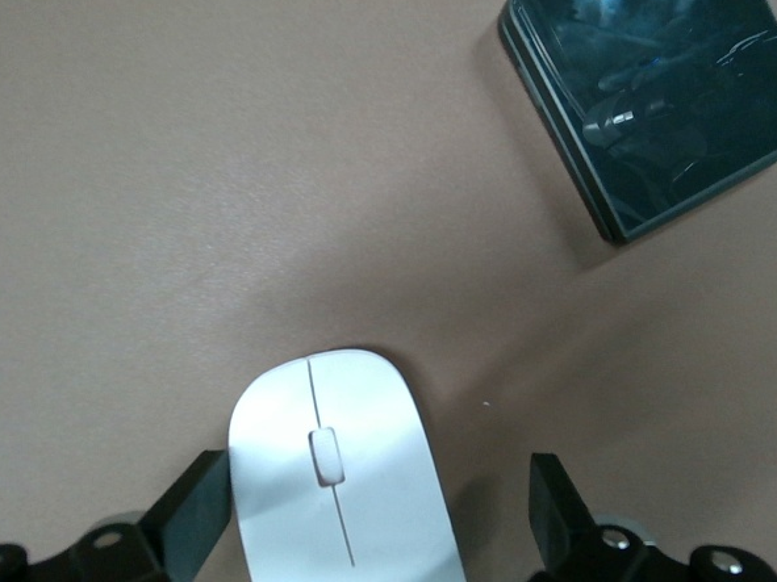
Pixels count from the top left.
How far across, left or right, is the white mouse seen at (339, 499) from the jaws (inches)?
From here, 0.4 in left.

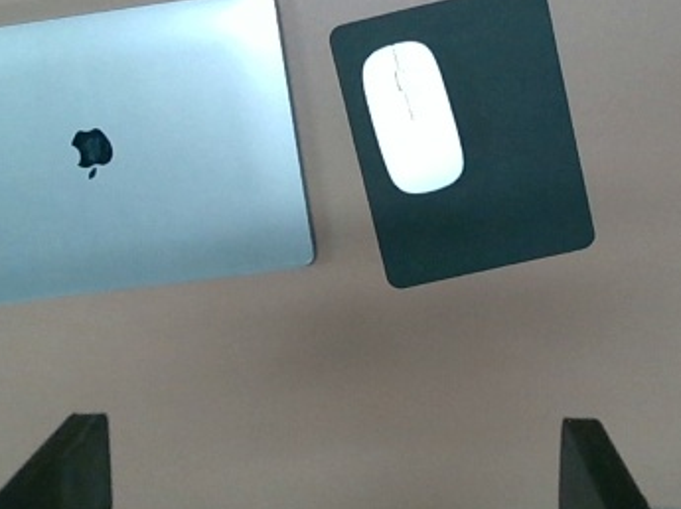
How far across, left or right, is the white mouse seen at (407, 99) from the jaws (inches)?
From here, 1.0 in right.

